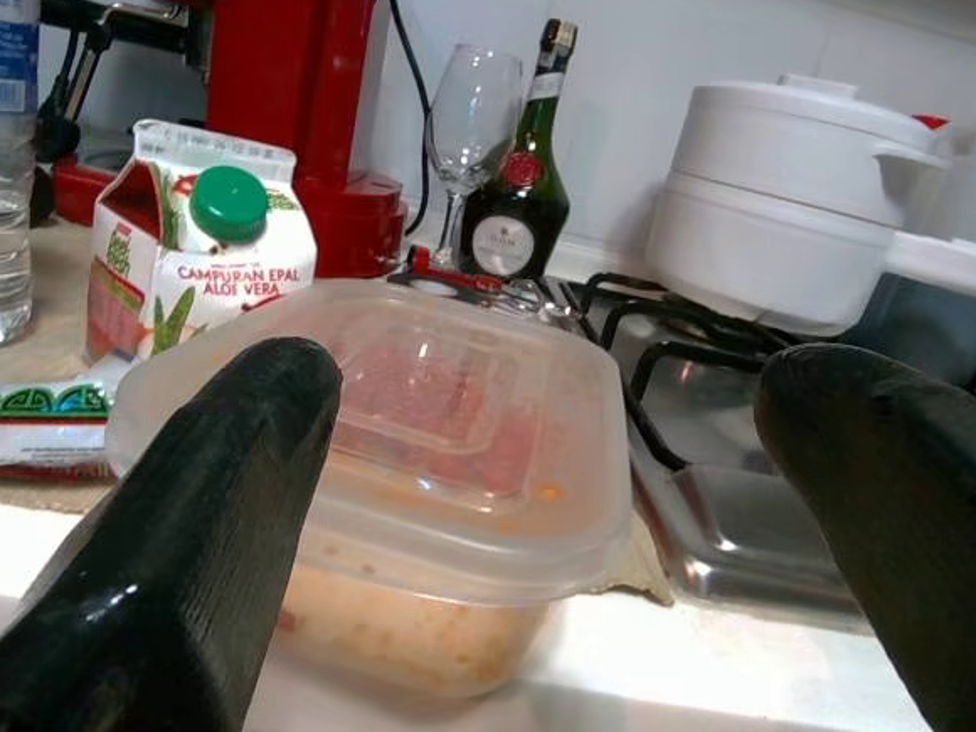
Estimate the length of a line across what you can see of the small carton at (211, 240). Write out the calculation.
Physical size ≈ 8.6 cm
Edges: (93, 240), (315, 240)
Apparent size = 315 - 93 = 222 px
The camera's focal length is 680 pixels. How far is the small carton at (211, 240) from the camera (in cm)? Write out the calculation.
Distance from the camera = focal length · physical size / apparent size = 680 · 8.6 / 222 = 26.3 cm
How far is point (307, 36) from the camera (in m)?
0.466
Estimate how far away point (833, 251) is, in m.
0.489
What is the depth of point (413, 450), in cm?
18.9
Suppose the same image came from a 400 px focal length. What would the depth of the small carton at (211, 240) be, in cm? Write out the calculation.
Distance from the camera = focal length · physical size / apparent size = 400 · 8.6 / 222 = 15.5 cm
